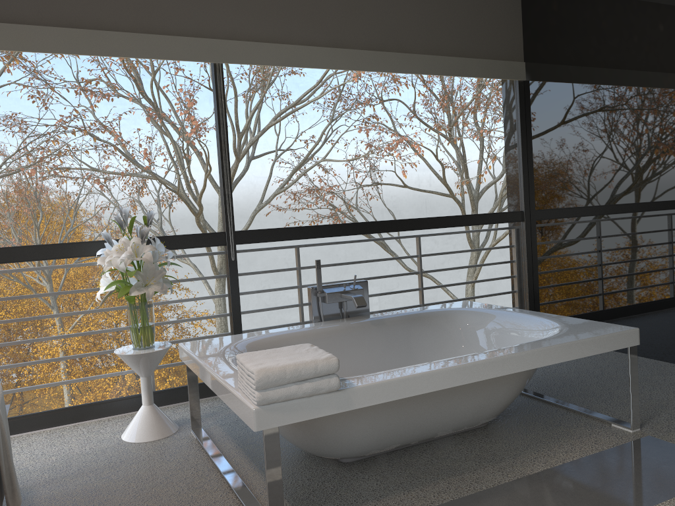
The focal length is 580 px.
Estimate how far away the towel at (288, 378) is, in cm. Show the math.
Edge pixels: (237, 381), (339, 365)
Real size ≈ 38.6 cm
Size in the image = √((339 - 237)² + (381 - 365)²) = 103 px
Depth = focal length × real size / size in the image = 580 × 38.6 / 103 = 217.4 cm
